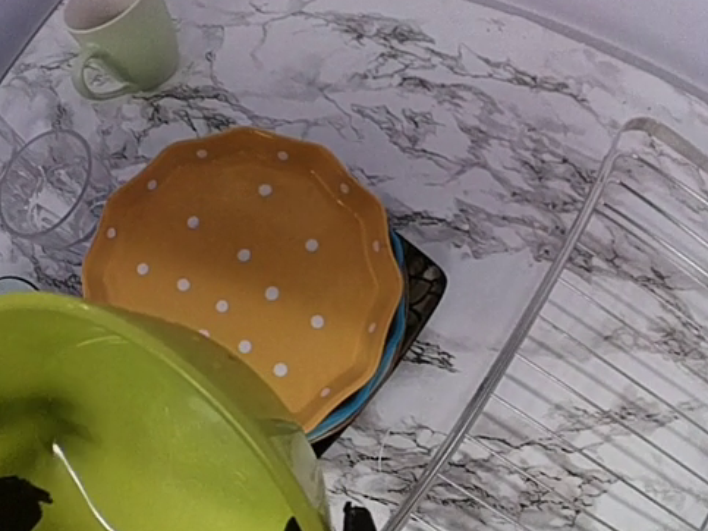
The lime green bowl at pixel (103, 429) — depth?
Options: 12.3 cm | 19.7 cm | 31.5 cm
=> 12.3 cm
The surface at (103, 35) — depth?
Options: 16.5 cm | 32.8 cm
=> 32.8 cm
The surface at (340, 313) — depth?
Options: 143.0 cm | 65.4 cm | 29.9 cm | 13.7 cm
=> 29.9 cm
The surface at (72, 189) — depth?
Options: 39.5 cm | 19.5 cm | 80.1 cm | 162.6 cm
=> 39.5 cm
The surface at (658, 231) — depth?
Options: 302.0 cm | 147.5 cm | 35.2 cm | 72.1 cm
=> 35.2 cm
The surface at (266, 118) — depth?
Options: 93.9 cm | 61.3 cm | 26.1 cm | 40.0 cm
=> 40.0 cm
